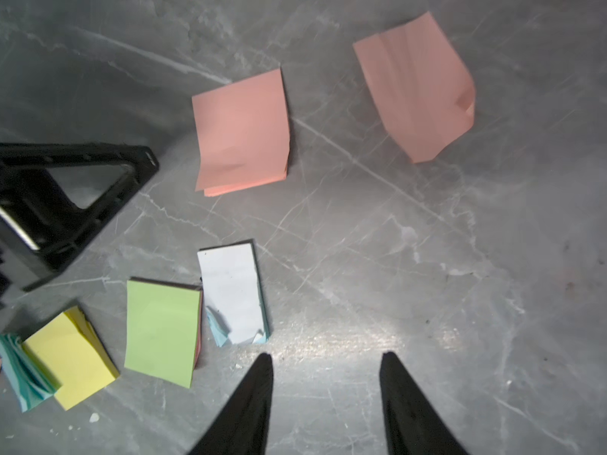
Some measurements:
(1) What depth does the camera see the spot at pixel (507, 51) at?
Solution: 153 mm from the camera.
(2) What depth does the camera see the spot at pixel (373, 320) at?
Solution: 194 mm from the camera.
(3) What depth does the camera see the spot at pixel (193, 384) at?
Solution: 243 mm from the camera.
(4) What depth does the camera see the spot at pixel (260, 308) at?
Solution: 216 mm from the camera.
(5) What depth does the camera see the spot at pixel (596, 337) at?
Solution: 157 mm from the camera.
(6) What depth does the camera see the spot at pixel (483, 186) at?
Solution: 165 mm from the camera.
